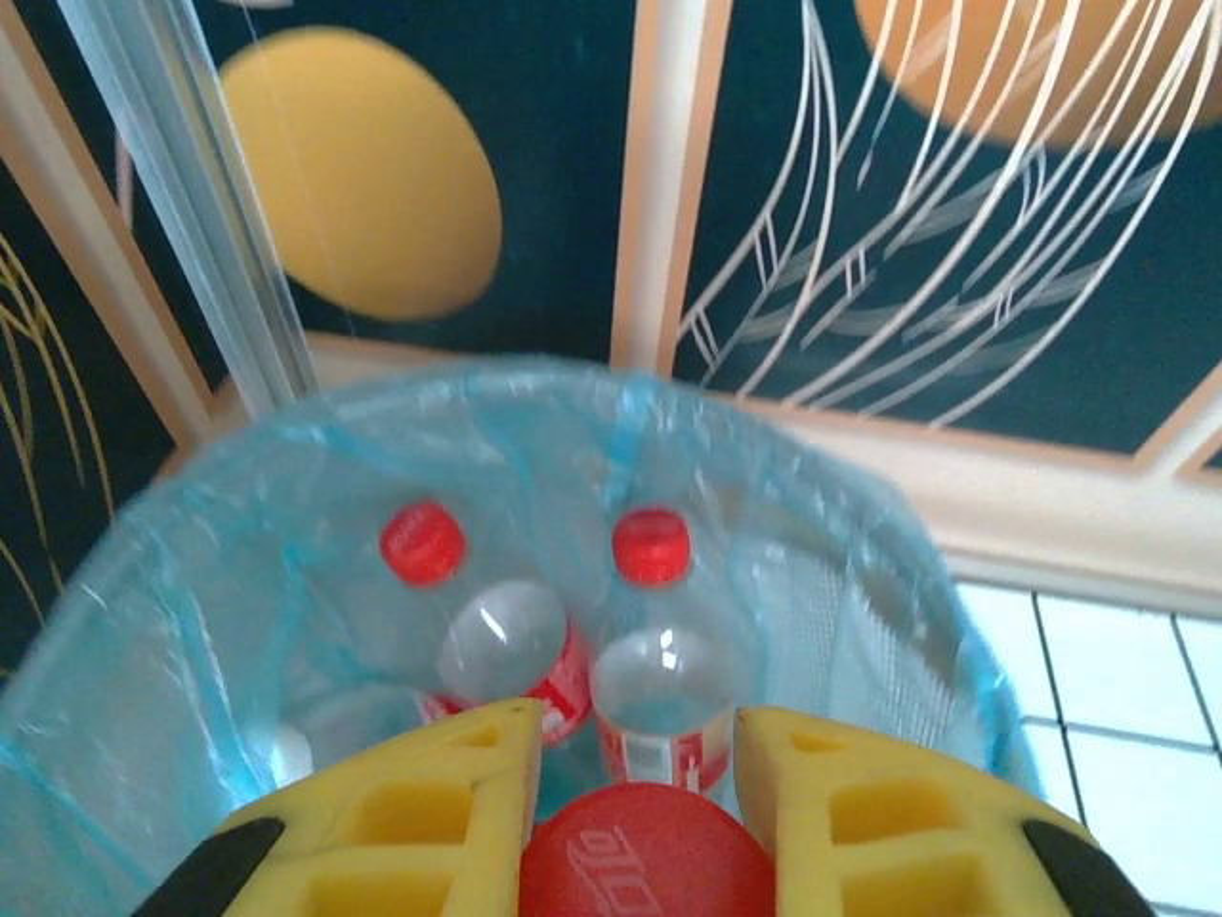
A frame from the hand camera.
Question: On the image's horizontal axis, does the red cap located at (422, 539) fall left or right of the light blue bag located at (188, 635)?
Answer: right

Question: Is the width of the red cap located at (422, 539) under 39 mm? (Y/N)
Answer: Y

